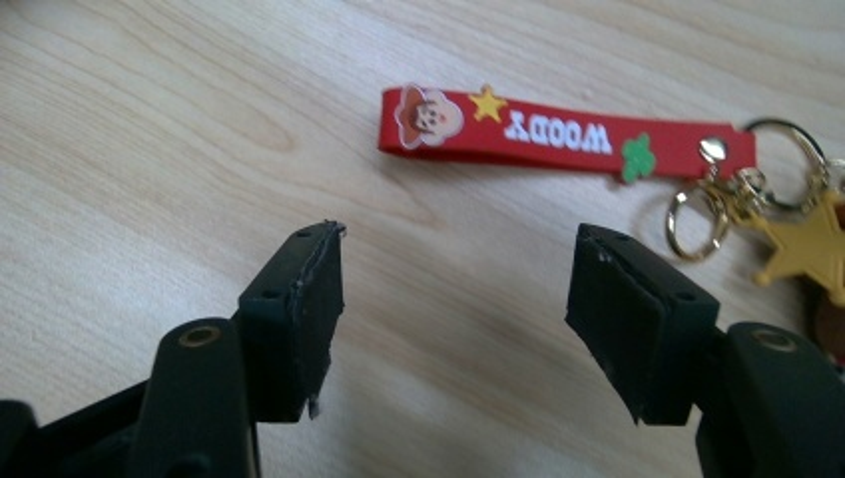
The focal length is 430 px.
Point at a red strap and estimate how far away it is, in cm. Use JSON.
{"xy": [459, 126], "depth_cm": 11.6}
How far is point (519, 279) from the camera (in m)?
0.13
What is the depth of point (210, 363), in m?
0.06
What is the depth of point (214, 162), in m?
0.13
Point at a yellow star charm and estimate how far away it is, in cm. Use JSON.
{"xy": [489, 104], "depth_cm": 11.7}
